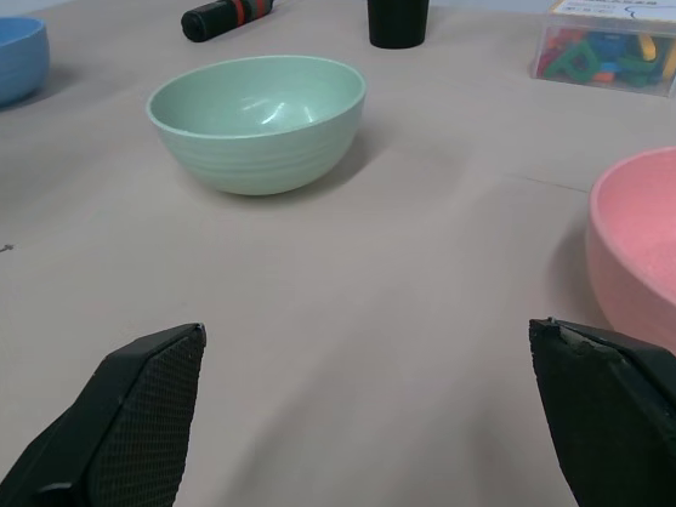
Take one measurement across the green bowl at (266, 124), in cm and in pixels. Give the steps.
True size ≈ 11.2 cm
Opposite edges: (161, 137), (361, 114)
Size in the image = √((361 - 161)² + (137 - 114)²) = 201 px
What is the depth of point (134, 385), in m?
0.069
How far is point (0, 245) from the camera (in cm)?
27.6
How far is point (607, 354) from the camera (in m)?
0.074
